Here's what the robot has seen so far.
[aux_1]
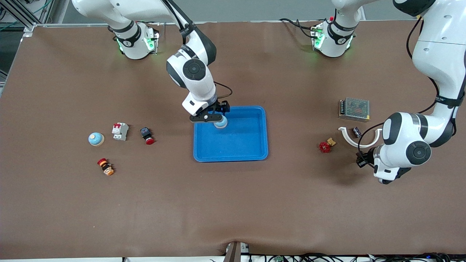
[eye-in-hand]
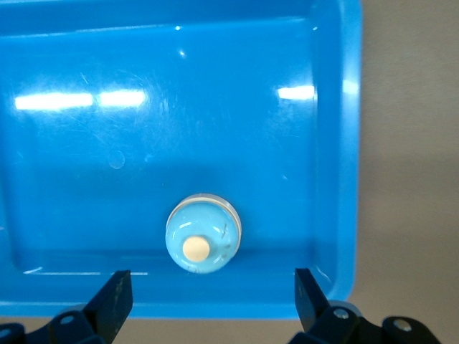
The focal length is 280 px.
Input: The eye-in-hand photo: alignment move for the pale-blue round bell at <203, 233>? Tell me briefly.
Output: Correction is 0.4 inches left and 0.3 inches up.
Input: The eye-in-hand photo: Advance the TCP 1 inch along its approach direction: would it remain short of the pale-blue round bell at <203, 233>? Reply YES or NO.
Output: YES
